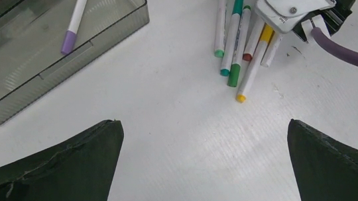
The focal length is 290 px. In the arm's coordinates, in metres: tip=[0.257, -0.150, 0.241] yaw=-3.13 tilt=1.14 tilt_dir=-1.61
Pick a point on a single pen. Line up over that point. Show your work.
Single pen: pixel (77, 14)
Where the gripper would land: (186, 151)
Error right in the image ≈ -0.152 m
Error up in the image ≈ 0.180 m
Image right, in the arm's axes = (cos(yaw), sin(yaw)) = (cos(-3.13), sin(-3.13)) = (-1.000, -0.012)
Image up, in the arm's axes = (-sin(yaw), cos(yaw)) = (0.012, -1.000)
Move = error right · image right + error up · image up = -0.152 · (-1.000, -0.012) + 0.180 · (0.012, -1.000) = (0.154, -0.178) m
Target = tip + move = (0.257, -0.150) + (0.154, -0.178) = (0.411, -0.328) m
Distance to move = √(0.154² + (-0.178)²) = 0.235 m
Lined up before the move (within 0.02 m)? 0.235 ≥ 0.02, so no
